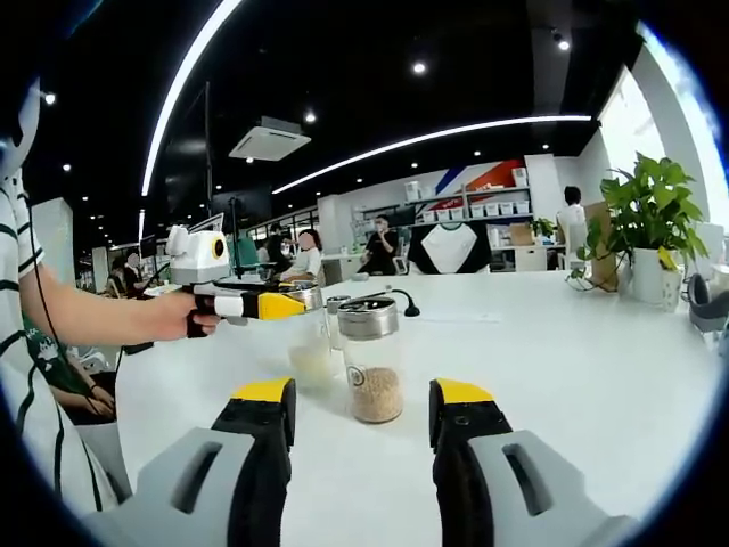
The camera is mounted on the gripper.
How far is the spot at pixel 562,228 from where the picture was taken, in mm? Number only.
1804
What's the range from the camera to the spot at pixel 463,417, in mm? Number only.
69
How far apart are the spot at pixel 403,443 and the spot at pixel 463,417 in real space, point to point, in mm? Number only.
143
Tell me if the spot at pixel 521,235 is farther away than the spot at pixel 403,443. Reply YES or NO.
YES
